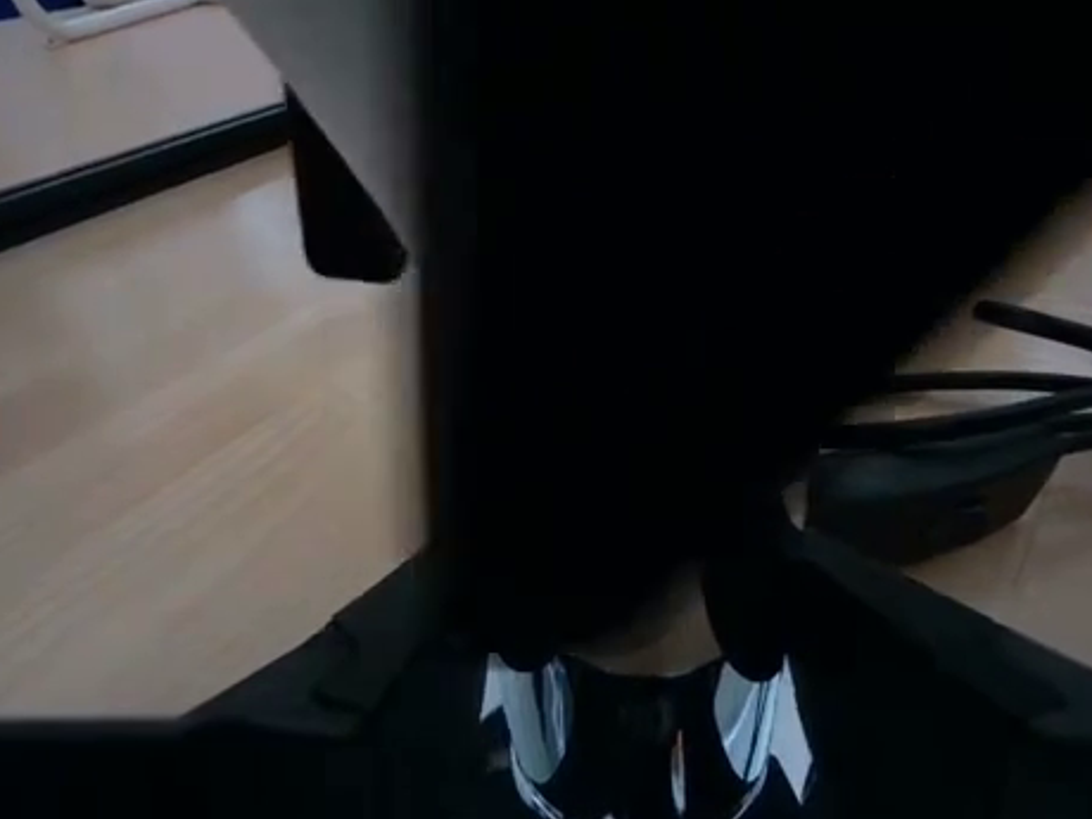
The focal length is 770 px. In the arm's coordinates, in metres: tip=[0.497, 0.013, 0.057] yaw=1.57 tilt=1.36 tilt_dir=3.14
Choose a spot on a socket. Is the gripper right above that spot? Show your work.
Socket: pixel (639, 737)
Where the gripper would land: (613, 779)
Offset right in the picture ~ 0.001 m
Offset up in the picture ~ -0.020 m (as if seen from straight overhead; perspective puts the point's pixel above the landing spot)
Picture right, in the arm's axes = (cos(yaw), sin(yaw)) = (cos(1.57), sin(1.57)) = (0.001, 1.000)
Picture up, in the arm's axes = (-sin(yaw), cos(yaw)) = (-1.000, 0.001)
Move = offset right * picture right + offset up * picture up = 0.001 * (0.001, 1.000) + (-0.020) * (-1.000, 0.001) = (0.020, 0.001) m
New position = tip + move = (0.497, 0.013) + (0.020, 0.001) = (0.517, 0.014) m
Distance to move = sqrt(0.020**2 + 0.001**2) = 0.02002 m
Lined up (within 0.02 m)? 0.02002 >= 0.02, so no
